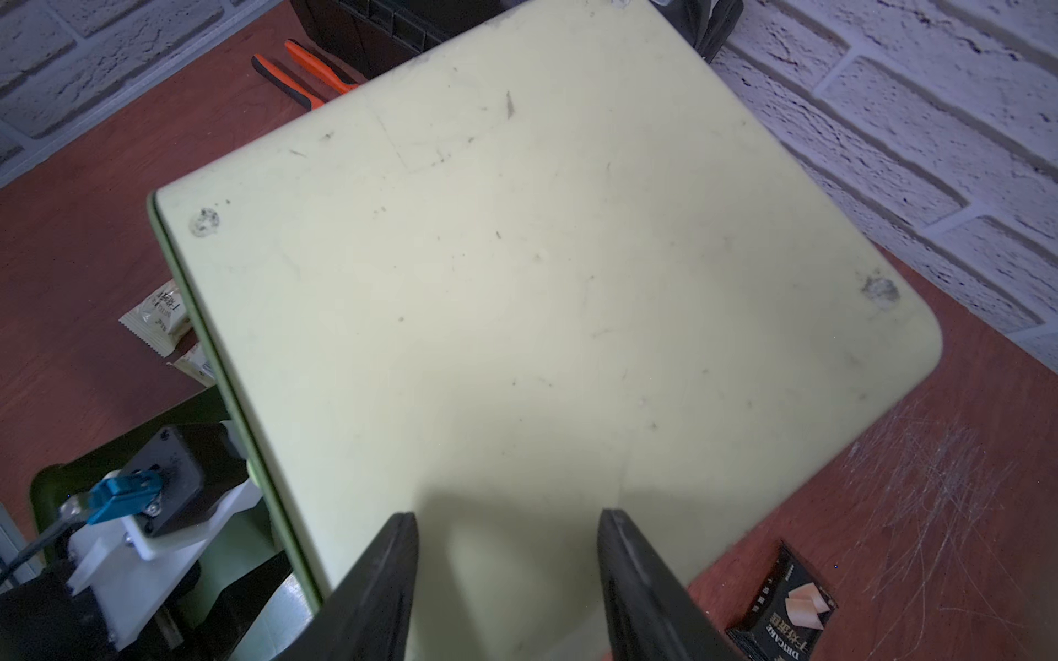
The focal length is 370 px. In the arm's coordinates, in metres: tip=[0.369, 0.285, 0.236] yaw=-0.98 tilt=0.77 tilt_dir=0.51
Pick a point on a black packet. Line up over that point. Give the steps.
Black packet: at (769, 639)
Going straight down, the gripper lands at: (515, 535)
Offset right in the image ≈ 0.211 m
Offset up in the image ≈ -0.103 m
Image right, in the arm's axes = (cos(yaw), sin(yaw)) = (cos(-0.98), sin(-0.98)) = (0.557, -0.830)
Image up, in the arm's axes = (-sin(yaw), cos(yaw)) = (0.830, 0.557)
Move = offset right × image right + offset up × image up = 0.211 × (0.557, -0.830) + (-0.103) × (0.830, 0.557) = (0.032, -0.233) m
New position = tip + move = (0.369, 0.285) + (0.032, -0.233) = (0.401, 0.052) m
Distance to move = √(0.032² + (-0.233)²) = 0.235 m
Lined up to begin with (within 0.02 m)? 0.235 ≥ 0.02, so no
